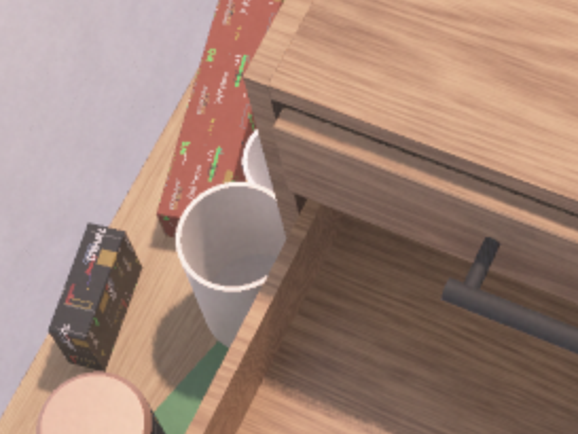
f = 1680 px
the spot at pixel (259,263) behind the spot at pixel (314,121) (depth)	43 cm.
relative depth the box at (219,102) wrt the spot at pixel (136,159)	-67 cm.
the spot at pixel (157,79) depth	186 cm.
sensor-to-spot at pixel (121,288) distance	117 cm.
